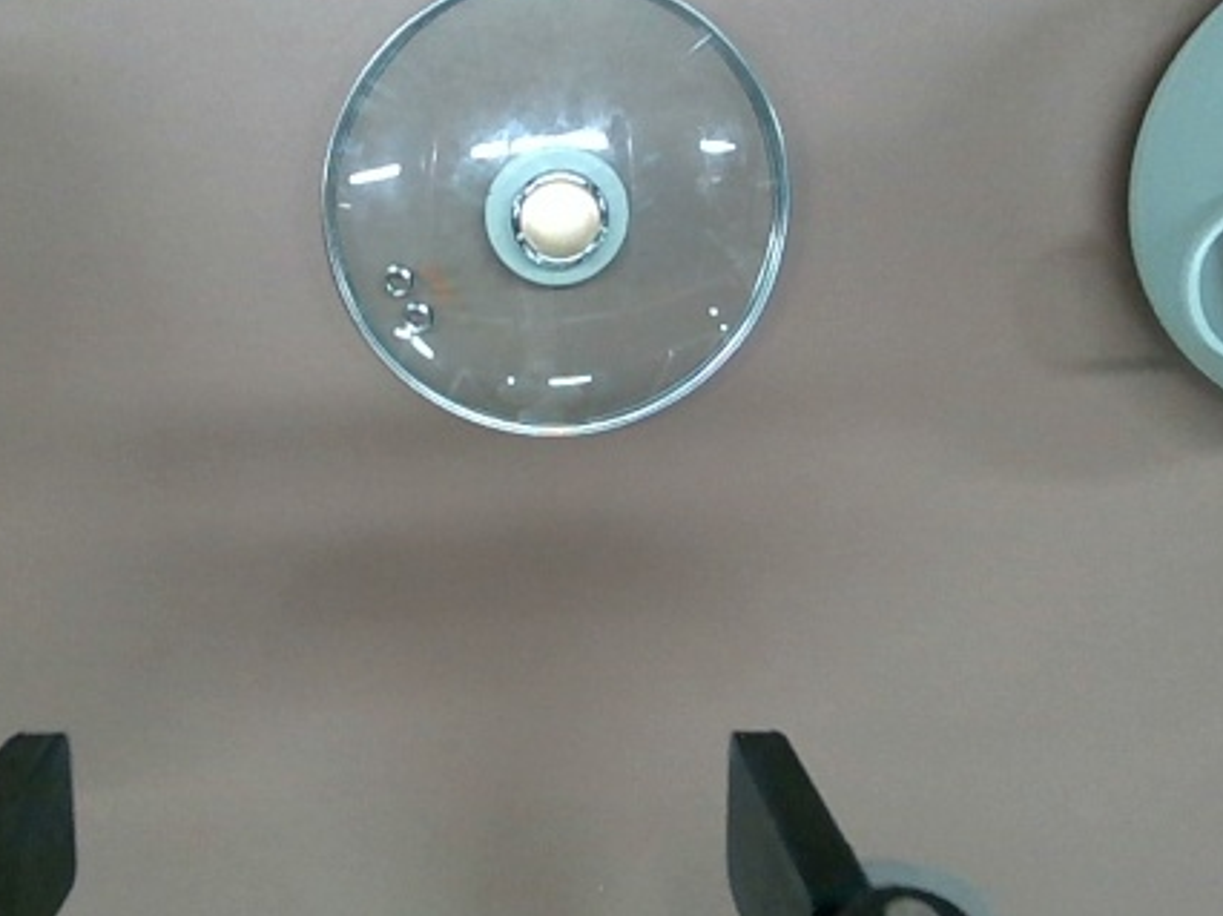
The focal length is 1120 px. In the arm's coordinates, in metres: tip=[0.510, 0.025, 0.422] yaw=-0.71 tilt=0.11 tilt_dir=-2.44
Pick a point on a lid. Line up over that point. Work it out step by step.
Lid: pixel (558, 199)
Going straight down, the gripper lands at: (469, 293)
Offset right in the picture ≈ 0.044 m
Offset up in the picture ≈ 0.051 m
Picture right, in the arm's axes = (cos(yaw), sin(yaw)) = (cos(-0.71), sin(-0.71)) = (0.758, -0.652)
Picture up, in the arm's axes = (-sin(yaw), cos(yaw)) = (0.652, 0.758)
Move = offset right · picture right + offset up · picture up = 0.044 · (0.758, -0.652) + 0.051 · (0.652, 0.758) = (0.067, 0.010) m
New position = tip + move = (0.510, 0.025) + (0.067, 0.010) = (0.577, 0.035) m
Distance to move = √(0.067² + 0.010²) = 0.068 m
Lined up before the move (within 0.02 m)? 0.068 ≥ 0.02, so no
